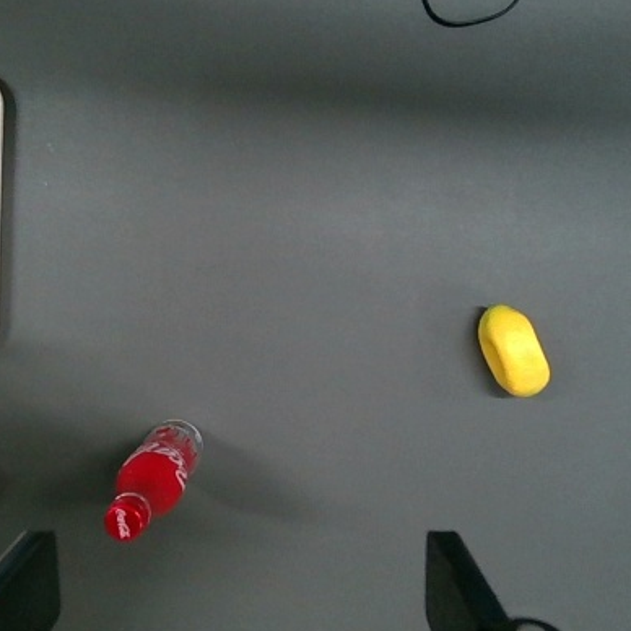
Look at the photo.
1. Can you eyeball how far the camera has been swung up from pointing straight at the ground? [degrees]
5°
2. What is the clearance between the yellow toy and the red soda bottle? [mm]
269 millimeters
